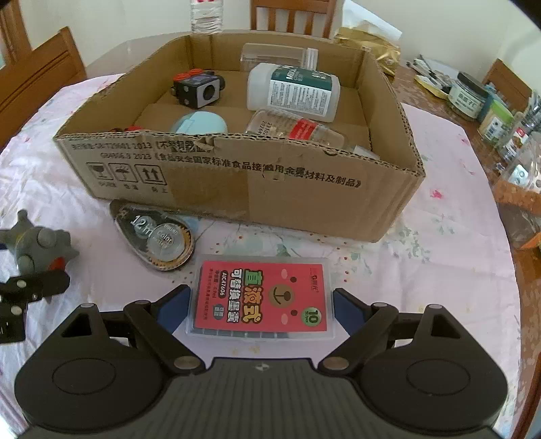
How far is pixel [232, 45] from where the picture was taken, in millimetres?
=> Close to 263 millimetres.
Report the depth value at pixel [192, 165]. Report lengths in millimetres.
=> Close to 136 millimetres.
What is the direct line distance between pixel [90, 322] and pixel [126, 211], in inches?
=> It's about 5.0 inches.
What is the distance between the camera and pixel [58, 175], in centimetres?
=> 20.4 centimetres.
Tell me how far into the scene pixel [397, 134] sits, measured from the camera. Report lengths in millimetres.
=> I'd estimate 150 millimetres.
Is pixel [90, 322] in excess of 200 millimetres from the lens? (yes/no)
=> No.
